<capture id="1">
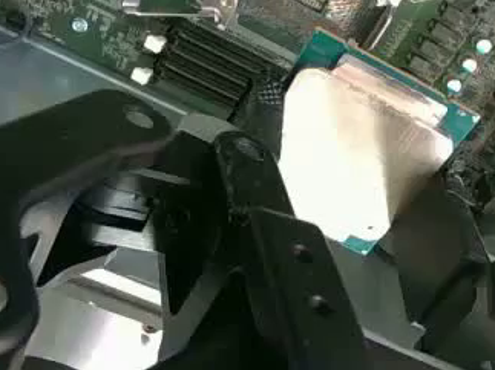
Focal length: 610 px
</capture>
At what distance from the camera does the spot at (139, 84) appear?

about 0.347 meters

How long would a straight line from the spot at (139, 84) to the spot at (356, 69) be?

about 0.225 meters

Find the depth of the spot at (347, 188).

about 0.145 meters

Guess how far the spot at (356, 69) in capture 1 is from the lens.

about 0.141 meters

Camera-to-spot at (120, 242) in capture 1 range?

about 0.113 meters

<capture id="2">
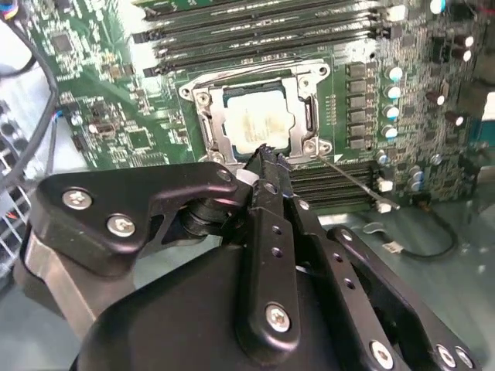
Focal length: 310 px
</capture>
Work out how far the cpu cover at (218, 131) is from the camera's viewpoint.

about 0.221 meters

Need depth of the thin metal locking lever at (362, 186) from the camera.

about 0.239 meters

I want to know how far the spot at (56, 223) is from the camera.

about 0.063 meters

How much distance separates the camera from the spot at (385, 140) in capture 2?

about 0.224 meters

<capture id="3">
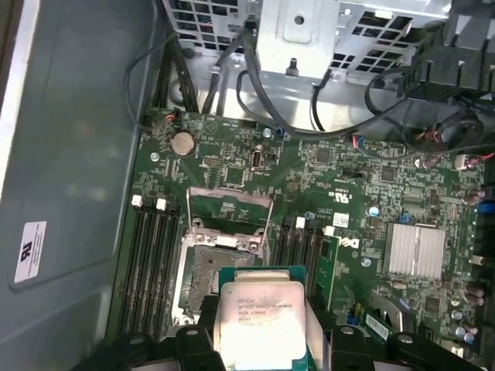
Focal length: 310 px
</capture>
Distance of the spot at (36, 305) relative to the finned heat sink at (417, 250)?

about 0.271 meters

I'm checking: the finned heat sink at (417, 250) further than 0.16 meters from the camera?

yes

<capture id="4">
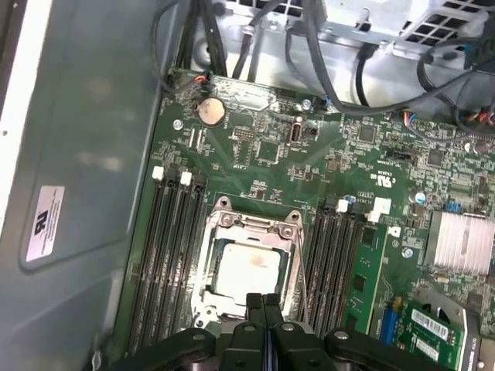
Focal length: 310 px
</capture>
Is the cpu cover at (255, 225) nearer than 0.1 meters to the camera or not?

no

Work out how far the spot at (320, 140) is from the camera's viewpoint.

about 0.240 meters

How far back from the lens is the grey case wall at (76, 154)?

about 0.138 meters

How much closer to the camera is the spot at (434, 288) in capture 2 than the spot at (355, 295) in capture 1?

0.111 meters

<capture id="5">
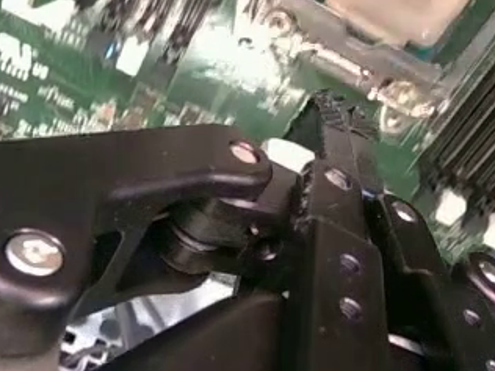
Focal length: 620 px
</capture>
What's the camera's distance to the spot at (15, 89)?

about 0.214 meters

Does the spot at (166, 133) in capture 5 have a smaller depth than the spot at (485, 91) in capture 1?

yes

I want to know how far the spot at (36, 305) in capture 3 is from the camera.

about 0.168 meters

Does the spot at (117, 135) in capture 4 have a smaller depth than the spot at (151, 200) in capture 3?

yes

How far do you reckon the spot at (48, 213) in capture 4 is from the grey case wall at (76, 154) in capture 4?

about 0.029 meters

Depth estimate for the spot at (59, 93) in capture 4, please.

about 0.115 meters

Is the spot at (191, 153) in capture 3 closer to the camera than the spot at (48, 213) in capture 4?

no

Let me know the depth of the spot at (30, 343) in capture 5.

about 0.069 meters

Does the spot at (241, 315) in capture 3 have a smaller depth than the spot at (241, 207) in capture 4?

yes

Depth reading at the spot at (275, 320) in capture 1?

about 0.075 meters

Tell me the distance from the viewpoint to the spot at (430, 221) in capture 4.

about 0.241 meters

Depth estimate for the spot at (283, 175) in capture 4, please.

about 0.238 meters

